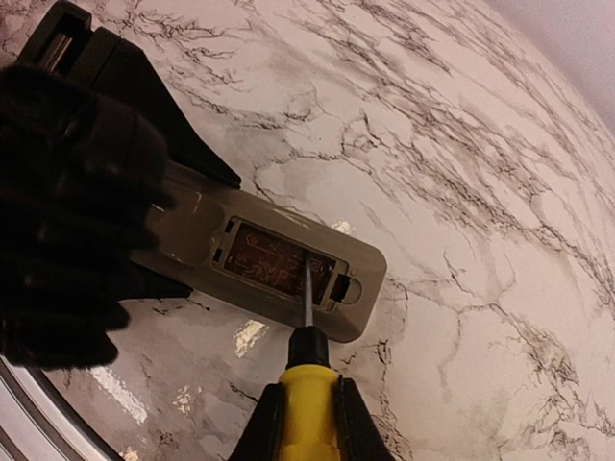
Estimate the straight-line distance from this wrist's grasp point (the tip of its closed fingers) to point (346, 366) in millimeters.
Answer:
70

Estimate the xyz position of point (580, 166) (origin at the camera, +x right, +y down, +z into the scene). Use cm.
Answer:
(34.4, -7.5, 30.0)

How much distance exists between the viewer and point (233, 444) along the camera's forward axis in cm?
13.1

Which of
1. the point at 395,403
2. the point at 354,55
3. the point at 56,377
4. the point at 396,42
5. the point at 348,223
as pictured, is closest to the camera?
the point at 56,377

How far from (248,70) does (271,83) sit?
0.065ft

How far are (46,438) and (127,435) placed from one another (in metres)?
0.046

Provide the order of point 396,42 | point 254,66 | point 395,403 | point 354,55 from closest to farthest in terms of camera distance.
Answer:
1. point 395,403
2. point 254,66
3. point 354,55
4. point 396,42

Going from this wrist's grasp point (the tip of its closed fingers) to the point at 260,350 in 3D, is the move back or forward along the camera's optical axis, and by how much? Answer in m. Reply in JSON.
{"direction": "forward", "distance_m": 0.057}

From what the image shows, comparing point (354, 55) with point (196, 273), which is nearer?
point (196, 273)

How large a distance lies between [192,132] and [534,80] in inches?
18.16

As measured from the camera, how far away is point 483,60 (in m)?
0.315

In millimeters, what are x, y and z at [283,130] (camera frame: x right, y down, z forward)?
(-10, -61, 201)

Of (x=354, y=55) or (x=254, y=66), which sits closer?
(x=254, y=66)

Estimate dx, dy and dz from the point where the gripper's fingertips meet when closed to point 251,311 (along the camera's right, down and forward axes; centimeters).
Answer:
(-2.4, -1.5, 4.8)

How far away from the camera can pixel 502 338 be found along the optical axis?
18.5 cm

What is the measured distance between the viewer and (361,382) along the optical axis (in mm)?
156

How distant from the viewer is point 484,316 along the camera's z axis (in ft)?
0.617

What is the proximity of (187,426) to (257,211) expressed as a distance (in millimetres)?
105

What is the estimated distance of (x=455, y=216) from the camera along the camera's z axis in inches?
8.29

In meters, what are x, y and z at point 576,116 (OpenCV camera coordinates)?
(0.409, -0.165, 0.353)

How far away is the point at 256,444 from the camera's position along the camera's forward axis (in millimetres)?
62

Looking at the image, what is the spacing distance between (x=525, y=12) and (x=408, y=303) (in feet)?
1.907

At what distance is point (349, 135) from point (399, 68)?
0.105 meters

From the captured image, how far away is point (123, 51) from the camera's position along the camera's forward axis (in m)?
0.084

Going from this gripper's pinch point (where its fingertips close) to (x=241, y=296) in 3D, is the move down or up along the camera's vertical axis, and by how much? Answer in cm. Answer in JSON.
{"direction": "up", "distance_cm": 2.2}

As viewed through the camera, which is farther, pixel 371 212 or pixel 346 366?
pixel 371 212

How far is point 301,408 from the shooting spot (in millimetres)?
79
